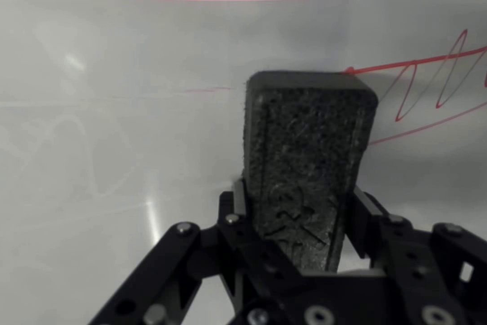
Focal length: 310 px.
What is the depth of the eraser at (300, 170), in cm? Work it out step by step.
True span ≈ 5.2 cm
Endpoints: (244, 167), (357, 174)
Apparent span = √((357 - 244)² + (174 - 167)²) = 113 px
Depth = focal length × true span / apparent span = 310 × 5.2 / 113 = 14.3 cm
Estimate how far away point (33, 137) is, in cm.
12.8
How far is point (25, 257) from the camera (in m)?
0.143
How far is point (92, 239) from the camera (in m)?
0.151
